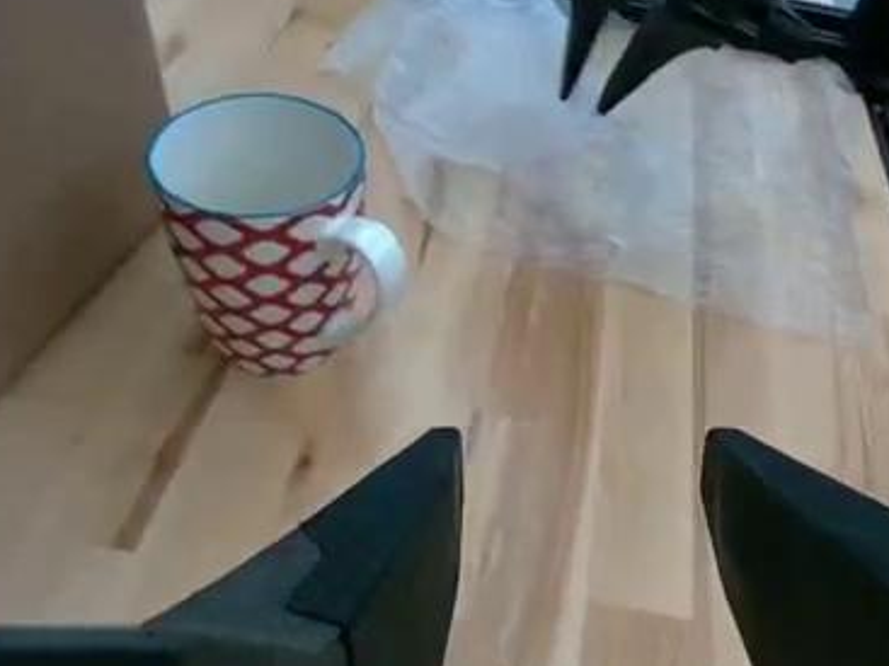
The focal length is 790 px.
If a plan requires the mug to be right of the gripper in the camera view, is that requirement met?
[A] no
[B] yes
A
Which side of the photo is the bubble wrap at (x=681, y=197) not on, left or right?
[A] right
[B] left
B
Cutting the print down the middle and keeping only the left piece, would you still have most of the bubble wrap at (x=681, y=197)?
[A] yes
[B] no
B
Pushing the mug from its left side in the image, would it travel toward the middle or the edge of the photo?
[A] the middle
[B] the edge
A
